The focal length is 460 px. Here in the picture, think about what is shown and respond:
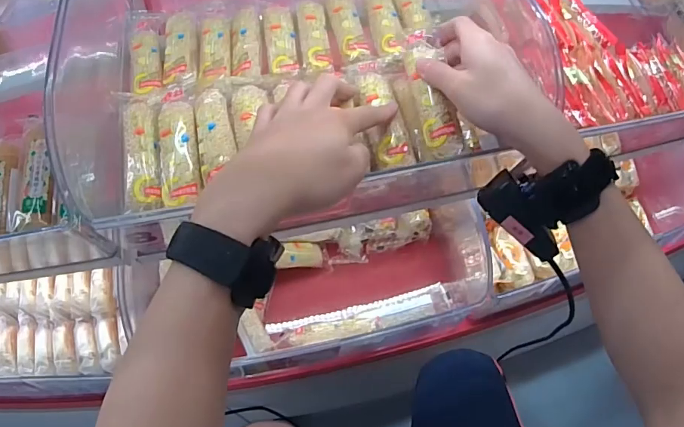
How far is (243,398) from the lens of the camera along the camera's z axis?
0.602 m

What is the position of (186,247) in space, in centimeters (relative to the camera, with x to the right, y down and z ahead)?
(-7.7, 1.8, 22.0)

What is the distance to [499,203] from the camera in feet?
1.023

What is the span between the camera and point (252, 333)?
1.533 feet

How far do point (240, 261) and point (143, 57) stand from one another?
0.279m

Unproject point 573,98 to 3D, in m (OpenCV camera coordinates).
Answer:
(0.187, -0.089, 0.332)

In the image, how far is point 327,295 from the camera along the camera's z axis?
1.798 ft

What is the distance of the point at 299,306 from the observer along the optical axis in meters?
0.534

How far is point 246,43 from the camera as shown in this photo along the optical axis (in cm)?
39.6

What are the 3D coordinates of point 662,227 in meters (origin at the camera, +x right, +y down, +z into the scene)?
(0.479, 0.033, 0.574)

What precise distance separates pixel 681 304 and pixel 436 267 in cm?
35.5

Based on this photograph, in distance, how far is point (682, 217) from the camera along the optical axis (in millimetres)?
583

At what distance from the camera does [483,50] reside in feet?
0.960

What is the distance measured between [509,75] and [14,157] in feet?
1.342

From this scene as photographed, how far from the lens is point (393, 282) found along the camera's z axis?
0.569 metres
